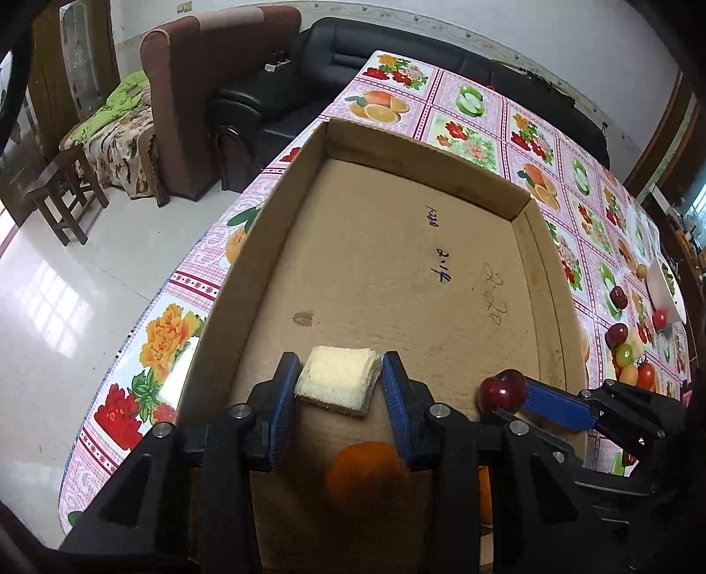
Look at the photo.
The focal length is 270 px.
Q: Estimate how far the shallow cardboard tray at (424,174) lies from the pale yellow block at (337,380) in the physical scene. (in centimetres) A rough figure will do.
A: roughly 19 centimetres
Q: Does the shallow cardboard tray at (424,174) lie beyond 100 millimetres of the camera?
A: yes
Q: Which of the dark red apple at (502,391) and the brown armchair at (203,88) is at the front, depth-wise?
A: the dark red apple
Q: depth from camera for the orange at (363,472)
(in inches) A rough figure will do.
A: roughly 3 inches
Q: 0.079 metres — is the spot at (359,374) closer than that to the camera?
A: no
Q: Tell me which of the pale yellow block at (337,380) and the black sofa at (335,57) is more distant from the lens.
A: the black sofa
